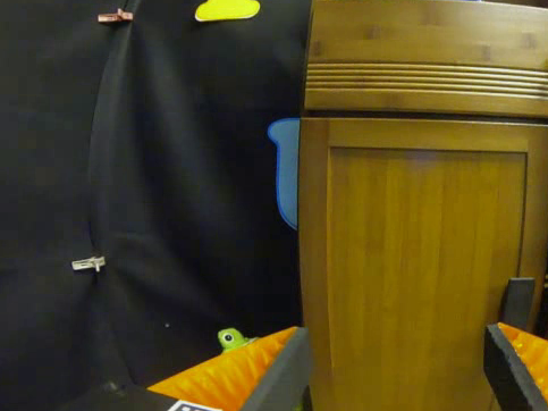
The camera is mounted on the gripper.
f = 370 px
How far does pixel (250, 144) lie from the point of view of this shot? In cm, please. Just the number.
87.1
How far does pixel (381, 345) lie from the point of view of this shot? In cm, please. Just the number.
40.5
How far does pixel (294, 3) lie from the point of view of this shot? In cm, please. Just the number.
79.5
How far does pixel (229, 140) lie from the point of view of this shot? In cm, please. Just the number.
88.3
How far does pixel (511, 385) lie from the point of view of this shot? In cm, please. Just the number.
9.1
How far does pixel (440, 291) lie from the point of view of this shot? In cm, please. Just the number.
36.8
